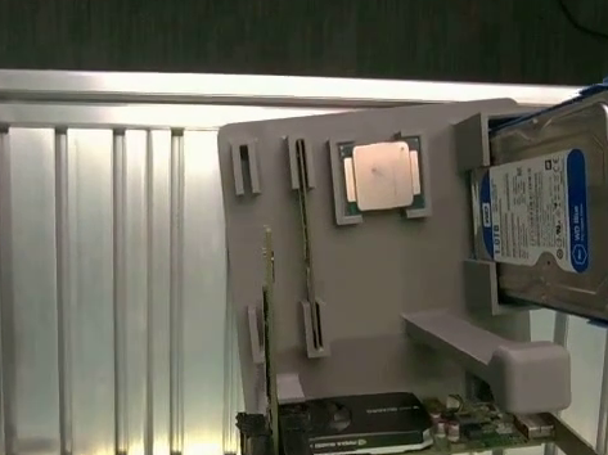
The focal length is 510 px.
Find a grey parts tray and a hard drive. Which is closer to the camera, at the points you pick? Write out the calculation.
Grey parts tray: pixel (351, 333), depth ≈ 35.3 cm
Hard drive: pixel (568, 216), depth ≈ 24.5 cm
Depths: 24.5 < 35.3
Closer to the camera: hard drive
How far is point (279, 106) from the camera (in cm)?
35.1
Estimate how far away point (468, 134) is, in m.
0.325
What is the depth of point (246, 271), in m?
0.349
